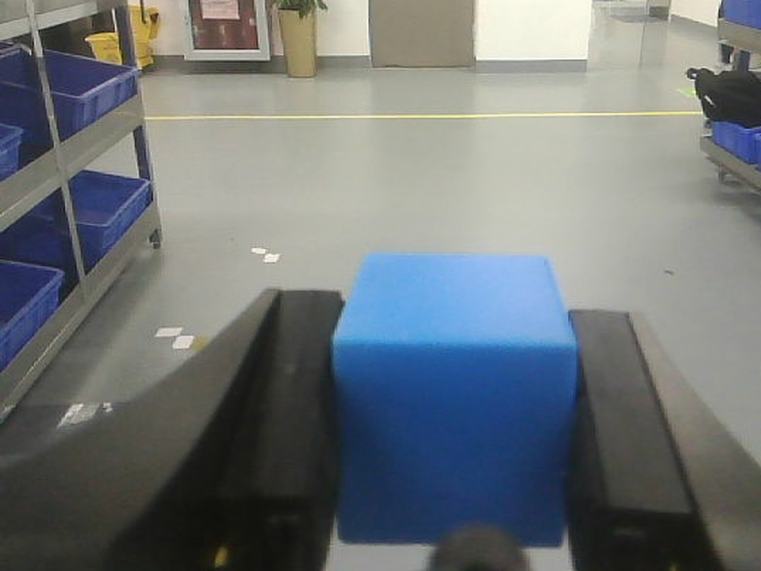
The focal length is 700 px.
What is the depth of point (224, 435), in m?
0.08
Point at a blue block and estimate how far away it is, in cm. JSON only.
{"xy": [455, 345], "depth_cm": 9.3}
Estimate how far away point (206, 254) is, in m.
2.46
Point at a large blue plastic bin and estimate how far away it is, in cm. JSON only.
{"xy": [30, 288], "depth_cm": 175.9}
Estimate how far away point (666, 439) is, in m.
0.08
